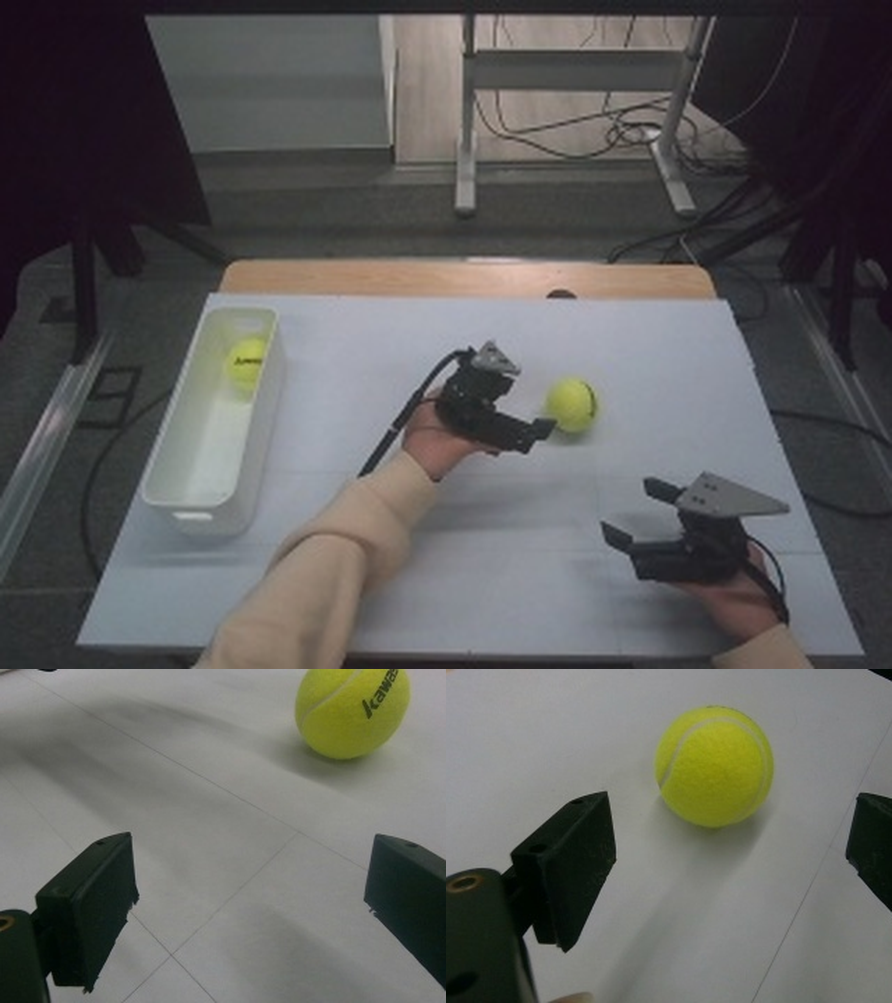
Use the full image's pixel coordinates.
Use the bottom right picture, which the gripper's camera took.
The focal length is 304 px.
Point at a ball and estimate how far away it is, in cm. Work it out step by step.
Pixel: (717, 767)
Edge pixels: (713, 706), (713, 826)
Size in pixels = 826 - 706 = 120 px
Physical size ≈ 6.2 cm
Distance = focal length · physical size / size in pixels = 304 · 6.2 / 120 = 15.7 cm
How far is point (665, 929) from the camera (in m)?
0.15
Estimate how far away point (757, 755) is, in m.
0.15
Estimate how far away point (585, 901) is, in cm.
8.4
